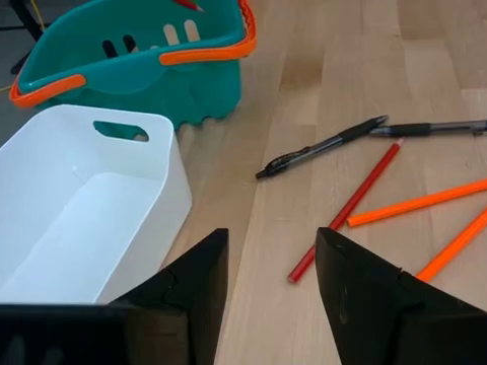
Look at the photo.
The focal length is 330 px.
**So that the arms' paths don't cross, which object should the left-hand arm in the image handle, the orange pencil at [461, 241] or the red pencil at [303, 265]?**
the red pencil

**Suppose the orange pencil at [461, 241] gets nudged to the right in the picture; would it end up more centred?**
no

